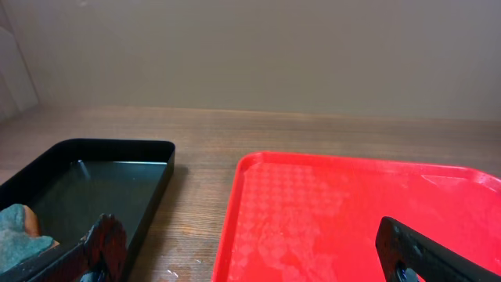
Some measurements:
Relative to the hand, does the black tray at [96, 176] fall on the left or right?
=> For the black tray, it's left.
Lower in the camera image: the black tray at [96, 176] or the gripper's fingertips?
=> The gripper's fingertips are lower in the camera image.
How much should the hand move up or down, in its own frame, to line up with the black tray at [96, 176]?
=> It's 141 mm down in the gripper's frame.
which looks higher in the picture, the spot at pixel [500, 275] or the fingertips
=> In the picture, the fingertips appear higher than the spot at pixel [500, 275].
